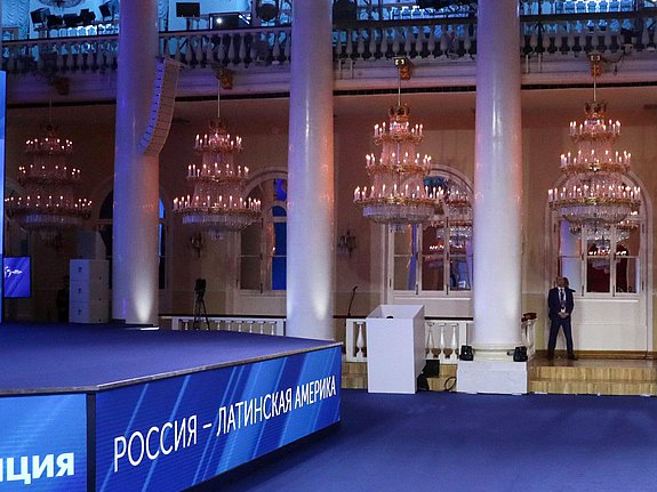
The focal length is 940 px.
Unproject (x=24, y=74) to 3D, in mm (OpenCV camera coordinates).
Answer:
(-4969, -2824, 16204)

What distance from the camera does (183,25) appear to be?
19.7 metres

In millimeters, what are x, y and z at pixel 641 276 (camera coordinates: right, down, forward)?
(5580, 548, 16236)

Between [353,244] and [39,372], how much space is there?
1174 cm

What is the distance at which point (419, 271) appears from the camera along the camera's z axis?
17.4m

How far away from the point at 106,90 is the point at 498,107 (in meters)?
6.91

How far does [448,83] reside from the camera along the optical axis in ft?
47.6

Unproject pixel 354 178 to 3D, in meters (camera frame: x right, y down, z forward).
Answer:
(0.52, -1.28, 17.86)

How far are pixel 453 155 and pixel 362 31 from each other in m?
3.75

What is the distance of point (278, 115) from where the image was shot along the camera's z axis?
17.4 metres

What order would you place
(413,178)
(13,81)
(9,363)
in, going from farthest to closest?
(13,81) > (413,178) > (9,363)

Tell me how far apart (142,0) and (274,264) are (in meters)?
6.10

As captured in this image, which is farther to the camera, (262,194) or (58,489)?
(262,194)

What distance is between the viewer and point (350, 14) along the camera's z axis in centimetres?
1528

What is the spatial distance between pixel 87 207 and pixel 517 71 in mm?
8350

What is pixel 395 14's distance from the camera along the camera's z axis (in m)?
16.2

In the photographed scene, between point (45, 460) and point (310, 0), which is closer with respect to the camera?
point (45, 460)

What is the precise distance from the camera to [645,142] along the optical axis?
1641 cm

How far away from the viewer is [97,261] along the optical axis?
16.8 m

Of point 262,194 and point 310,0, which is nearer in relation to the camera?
point 310,0

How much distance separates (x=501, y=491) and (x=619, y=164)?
6851 mm

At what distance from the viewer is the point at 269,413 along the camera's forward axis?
752 cm

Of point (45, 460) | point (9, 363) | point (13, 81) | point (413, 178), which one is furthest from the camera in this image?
point (13, 81)
